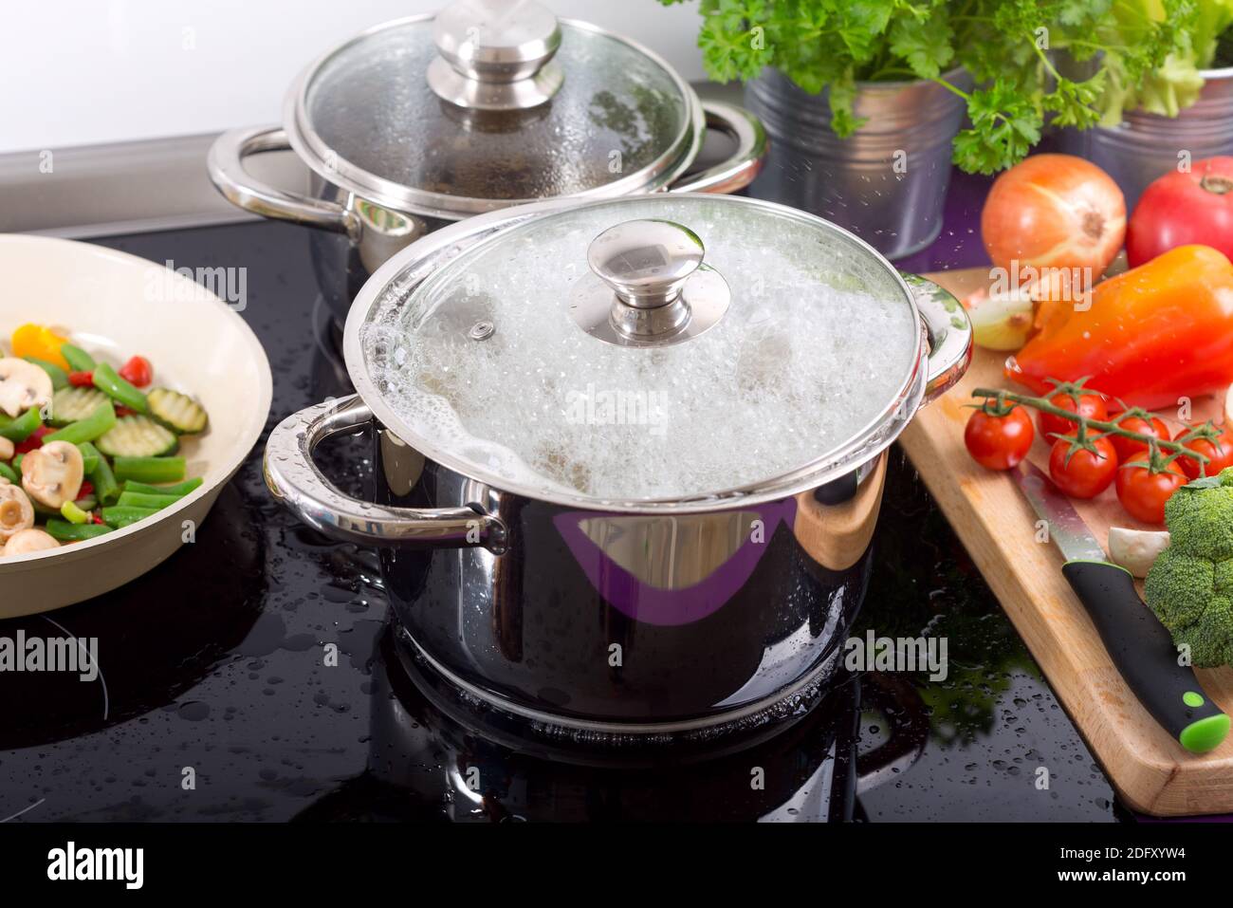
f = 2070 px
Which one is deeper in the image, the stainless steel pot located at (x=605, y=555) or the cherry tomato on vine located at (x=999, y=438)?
The cherry tomato on vine
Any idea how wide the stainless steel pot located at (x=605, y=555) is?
~24.1 centimeters
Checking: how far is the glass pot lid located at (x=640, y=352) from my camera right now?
~73.7 centimeters
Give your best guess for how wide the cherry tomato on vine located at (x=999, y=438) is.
~3.0 centimeters
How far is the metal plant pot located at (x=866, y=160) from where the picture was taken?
~98.9 centimeters
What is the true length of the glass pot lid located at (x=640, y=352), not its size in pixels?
~20.7 centimeters
